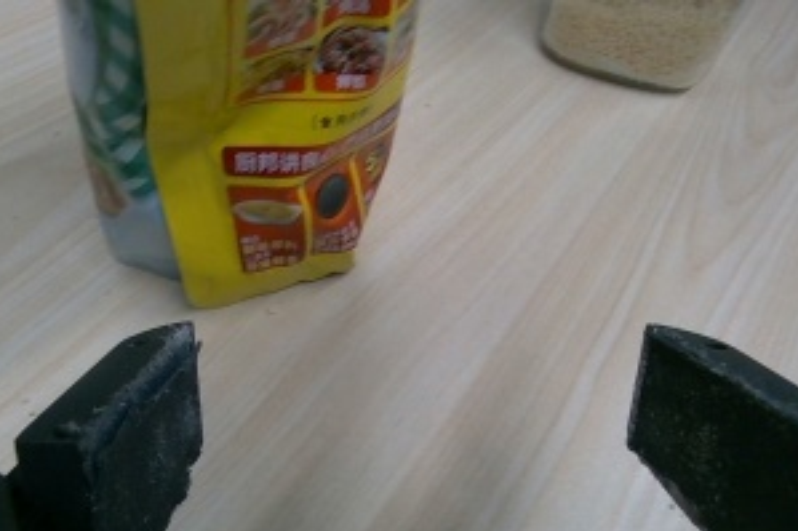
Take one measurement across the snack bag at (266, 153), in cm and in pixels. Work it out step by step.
Physical span ≈ 6.7 cm
Edges: (89, 153), (388, 153)
Span in pixels = 388 − 89 = 299 px
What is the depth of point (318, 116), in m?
0.117
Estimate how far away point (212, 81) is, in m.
0.098
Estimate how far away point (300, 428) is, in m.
0.139
